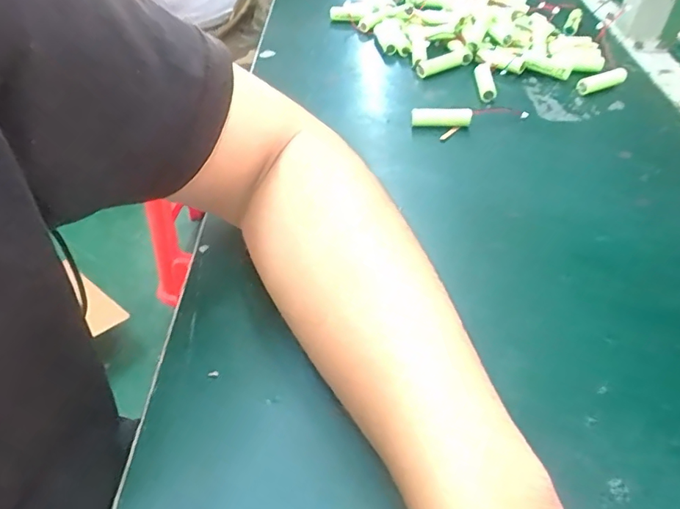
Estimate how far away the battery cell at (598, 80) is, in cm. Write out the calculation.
Edge pixels: (575, 89), (627, 73)
Actual span ≈ 5.2 cm
Span in pixels = √((627 - 575)² + (89 - 73)²) = 54 px
Focal length ≈ 510 px
Distance from the camera = focal length × actual span / span in pixels = 510 × 5.2 / 54 = 49.1 cm
